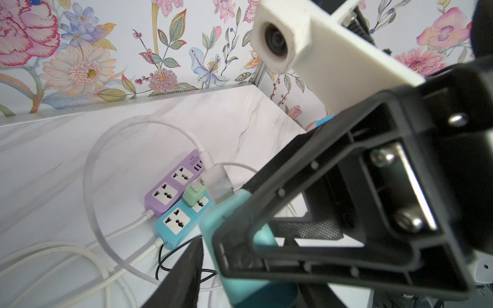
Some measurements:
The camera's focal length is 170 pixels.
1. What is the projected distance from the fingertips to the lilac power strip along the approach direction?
197mm.
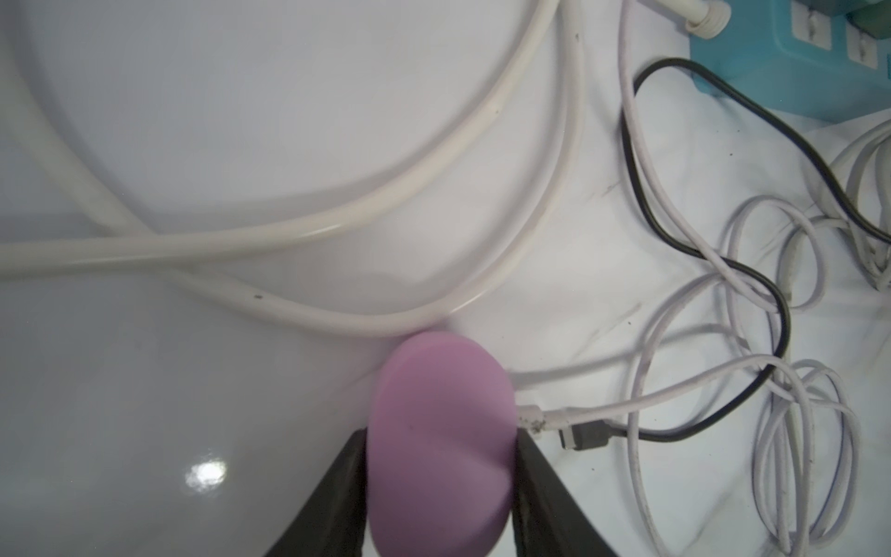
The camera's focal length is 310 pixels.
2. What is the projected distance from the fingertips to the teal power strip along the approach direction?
99mm.
